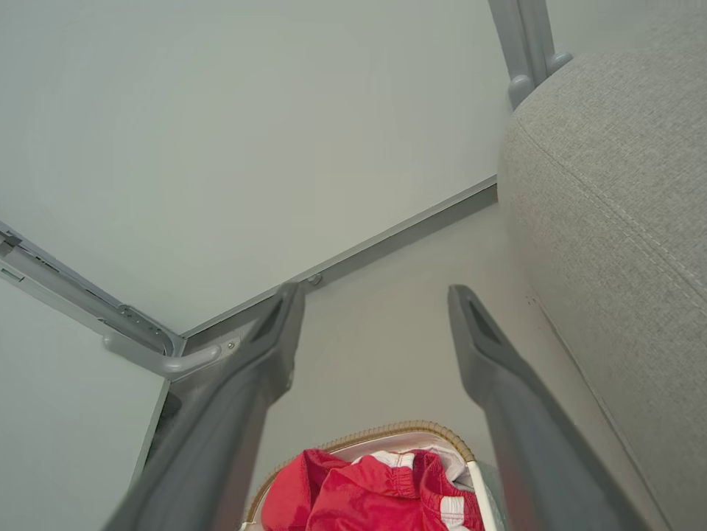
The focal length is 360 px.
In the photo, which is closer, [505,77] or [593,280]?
[593,280]

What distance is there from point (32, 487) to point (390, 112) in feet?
2.882

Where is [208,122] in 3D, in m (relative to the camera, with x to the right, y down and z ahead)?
(-0.246, -0.243, 0.611)

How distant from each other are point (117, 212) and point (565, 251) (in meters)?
0.779

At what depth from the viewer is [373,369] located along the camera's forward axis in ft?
2.187

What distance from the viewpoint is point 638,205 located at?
0.225m

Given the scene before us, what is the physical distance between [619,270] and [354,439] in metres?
0.336

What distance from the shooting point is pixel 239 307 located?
928mm

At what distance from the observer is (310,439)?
64.7 cm

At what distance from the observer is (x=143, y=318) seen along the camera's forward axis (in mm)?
926

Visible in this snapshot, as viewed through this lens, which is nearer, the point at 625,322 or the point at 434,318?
the point at 625,322

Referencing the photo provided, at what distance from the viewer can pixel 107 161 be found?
645mm

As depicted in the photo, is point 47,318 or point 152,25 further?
point 47,318

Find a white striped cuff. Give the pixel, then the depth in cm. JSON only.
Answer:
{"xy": [454, 509], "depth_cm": 34.1}

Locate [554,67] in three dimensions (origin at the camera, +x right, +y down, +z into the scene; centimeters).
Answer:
(33.8, -33.3, 58.3)

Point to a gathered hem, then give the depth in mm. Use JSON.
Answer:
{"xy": [399, 473], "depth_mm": 395}

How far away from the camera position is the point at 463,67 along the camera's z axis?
0.579 m

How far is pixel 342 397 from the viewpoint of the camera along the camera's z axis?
2.183ft

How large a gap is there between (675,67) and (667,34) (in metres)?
0.054
